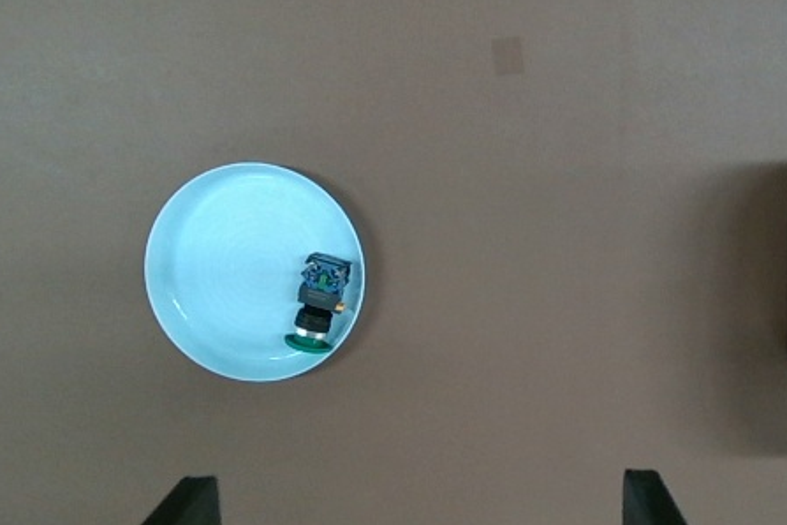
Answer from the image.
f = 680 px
Estimate the plate @ (x=235, y=236)'s real width, not how big it looks in the image. (Unit: mm) Tell me briefly. It measures about 182 millimetres.
How much distance separates the camera from the plate @ (x=235, y=236)? (Unit: mm) Tell me briefly. It's roughly 577 millimetres from the lens.
